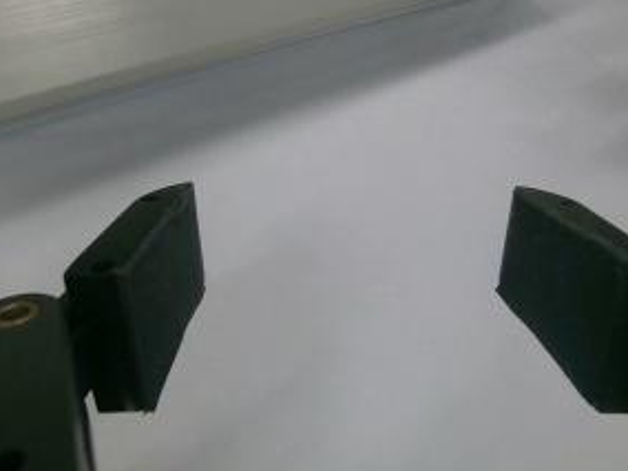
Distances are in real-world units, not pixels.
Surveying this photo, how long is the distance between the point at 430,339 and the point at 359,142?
0.106 metres

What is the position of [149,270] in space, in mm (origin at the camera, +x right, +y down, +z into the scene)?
(-27, 6, 80)

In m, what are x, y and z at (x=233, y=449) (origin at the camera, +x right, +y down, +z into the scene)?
(-0.027, 0.072, 0.161)

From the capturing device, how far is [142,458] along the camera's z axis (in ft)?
0.505

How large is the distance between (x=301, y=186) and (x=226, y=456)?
11.8cm

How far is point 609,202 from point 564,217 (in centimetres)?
22.6

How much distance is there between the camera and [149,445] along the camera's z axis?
0.512ft

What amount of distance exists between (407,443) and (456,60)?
23.8 centimetres

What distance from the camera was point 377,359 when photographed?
0.624 ft

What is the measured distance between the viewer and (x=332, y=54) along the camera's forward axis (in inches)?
10.98

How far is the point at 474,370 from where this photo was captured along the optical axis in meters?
0.198

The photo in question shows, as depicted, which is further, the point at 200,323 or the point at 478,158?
the point at 478,158

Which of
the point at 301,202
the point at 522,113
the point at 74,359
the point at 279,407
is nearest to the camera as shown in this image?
the point at 74,359

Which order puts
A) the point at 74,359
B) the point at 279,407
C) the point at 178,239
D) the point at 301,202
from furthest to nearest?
the point at 301,202, the point at 279,407, the point at 178,239, the point at 74,359

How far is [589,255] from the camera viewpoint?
81mm

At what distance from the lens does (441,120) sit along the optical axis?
0.898 ft

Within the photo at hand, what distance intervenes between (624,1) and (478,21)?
0.605 feet

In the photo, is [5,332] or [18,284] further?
[18,284]

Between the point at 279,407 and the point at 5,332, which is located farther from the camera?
the point at 279,407

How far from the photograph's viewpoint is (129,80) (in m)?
0.221

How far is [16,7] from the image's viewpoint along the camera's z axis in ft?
0.726

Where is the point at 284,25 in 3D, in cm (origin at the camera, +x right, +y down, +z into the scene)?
(-1.6, -11.6, 26.4)

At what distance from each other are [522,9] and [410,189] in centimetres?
22.4
